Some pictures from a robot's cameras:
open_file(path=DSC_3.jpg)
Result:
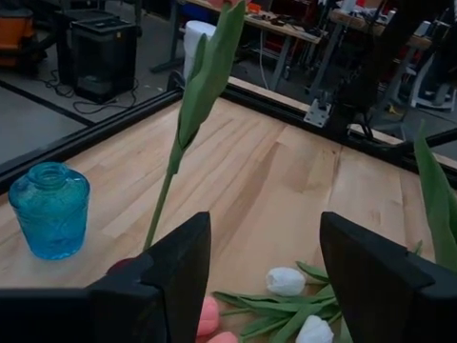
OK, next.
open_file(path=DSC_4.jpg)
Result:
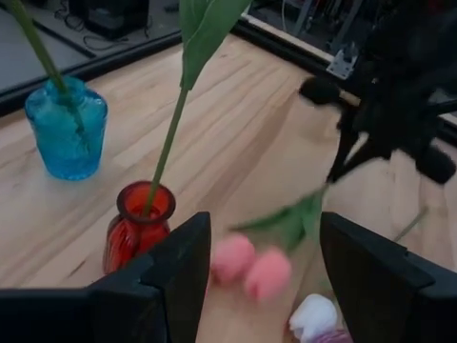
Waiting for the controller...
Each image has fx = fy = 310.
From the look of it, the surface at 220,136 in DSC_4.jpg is 18.0 inches from the camera.
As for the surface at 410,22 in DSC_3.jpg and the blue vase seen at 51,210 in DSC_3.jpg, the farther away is the surface at 410,22 in DSC_3.jpg.
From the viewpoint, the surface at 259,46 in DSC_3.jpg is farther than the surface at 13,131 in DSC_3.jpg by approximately 62.8 inches.
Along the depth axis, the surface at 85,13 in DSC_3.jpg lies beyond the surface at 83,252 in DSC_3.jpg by 76.9 inches.
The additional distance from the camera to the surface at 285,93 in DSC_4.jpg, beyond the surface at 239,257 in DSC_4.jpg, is 11.9 inches.
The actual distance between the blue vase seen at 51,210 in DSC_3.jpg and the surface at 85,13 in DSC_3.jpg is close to 98.6 inches.
